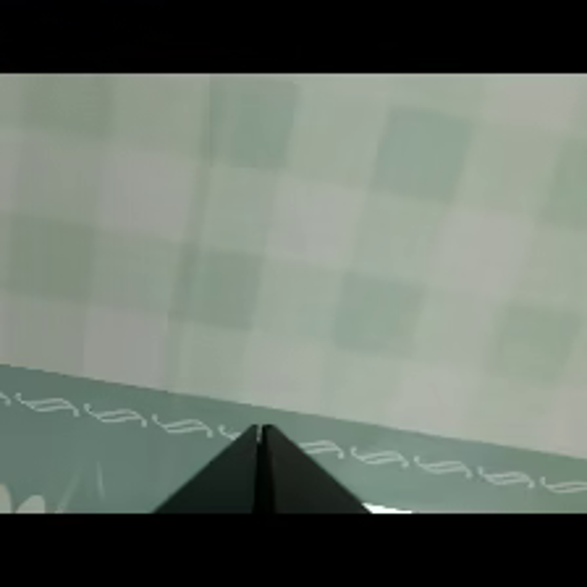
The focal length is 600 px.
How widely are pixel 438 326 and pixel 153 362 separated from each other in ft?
0.494

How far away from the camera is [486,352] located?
31.9 cm

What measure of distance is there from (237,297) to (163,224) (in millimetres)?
51

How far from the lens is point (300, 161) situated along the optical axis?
27.9 cm

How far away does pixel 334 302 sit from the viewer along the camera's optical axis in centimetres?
30.6

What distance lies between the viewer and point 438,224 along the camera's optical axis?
0.293 metres

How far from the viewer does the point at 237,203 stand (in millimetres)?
285

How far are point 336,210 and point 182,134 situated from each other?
0.264 ft

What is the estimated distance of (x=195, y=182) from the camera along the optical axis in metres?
0.282

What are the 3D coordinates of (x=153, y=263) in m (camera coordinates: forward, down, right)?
(0.296, -0.031, -0.050)

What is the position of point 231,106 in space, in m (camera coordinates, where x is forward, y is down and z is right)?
(0.269, -0.099, -0.010)

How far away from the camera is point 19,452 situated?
0.337 m

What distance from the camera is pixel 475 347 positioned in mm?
317

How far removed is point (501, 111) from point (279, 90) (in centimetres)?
10.2

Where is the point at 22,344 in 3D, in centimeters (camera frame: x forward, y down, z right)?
(31.1, 1.0, -12.0)

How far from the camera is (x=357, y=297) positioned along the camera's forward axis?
305 mm

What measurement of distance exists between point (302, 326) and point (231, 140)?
0.324 ft

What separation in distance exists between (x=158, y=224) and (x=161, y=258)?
1.7cm
